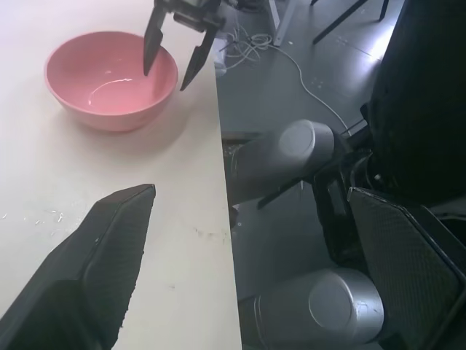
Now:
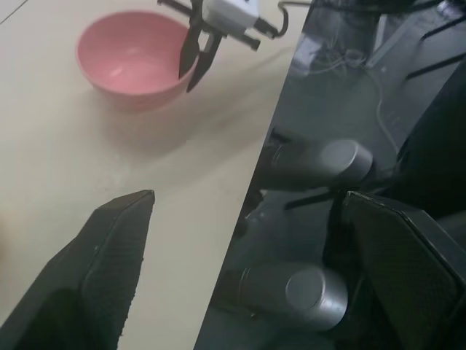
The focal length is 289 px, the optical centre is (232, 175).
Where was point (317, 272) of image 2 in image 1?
[335, 278]
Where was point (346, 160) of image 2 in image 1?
[308, 142]
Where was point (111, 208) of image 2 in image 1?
on the gripper
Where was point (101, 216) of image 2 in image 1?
on the gripper
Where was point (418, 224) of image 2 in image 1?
on the gripper
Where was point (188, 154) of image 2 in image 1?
hidden
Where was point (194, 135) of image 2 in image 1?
hidden
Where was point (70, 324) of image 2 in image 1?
on the gripper
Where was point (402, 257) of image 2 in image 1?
on the gripper
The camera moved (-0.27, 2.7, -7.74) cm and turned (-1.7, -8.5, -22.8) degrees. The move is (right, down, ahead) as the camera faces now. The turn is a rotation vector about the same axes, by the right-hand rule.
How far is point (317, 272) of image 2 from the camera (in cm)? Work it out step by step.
Match in image 1: (335, 278)
Lens distortion: small
Corrected for the turn = (335, 278) rotated by (1.7, 8.5, 22.8) degrees = (334, 316)
Disparity in y = 316 - 272 = 44 px
Pixels from centre = 316 - 175 = 141 px
Depth = (focal length * move down - pixels from centre * move ahead) / disparity = (289 * 2.7 - 141 * (-7.74)) / 44 = (780.3 - (-1091.34)) / 44 = 1871.64 / 44 = 42.5 cm
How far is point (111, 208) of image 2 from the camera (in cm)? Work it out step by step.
Match in image 1: it moves with the camera, so can't triangulate
Depth by eye ~ 7.6 cm
